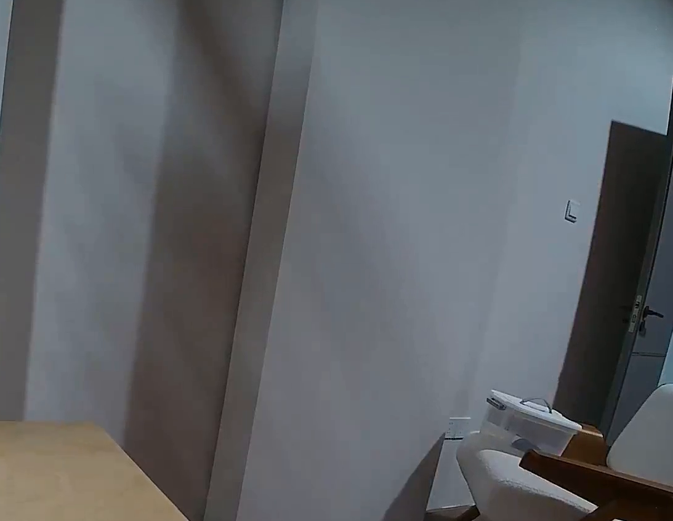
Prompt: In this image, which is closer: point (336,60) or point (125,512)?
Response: point (125,512)

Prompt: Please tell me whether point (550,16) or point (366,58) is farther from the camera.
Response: point (550,16)

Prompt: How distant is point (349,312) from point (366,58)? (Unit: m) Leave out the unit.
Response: 0.72

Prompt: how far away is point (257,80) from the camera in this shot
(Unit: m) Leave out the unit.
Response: 1.83

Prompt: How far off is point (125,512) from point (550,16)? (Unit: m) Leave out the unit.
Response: 2.80

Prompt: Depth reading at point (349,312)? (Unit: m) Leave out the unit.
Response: 1.89

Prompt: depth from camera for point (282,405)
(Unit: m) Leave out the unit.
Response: 1.77

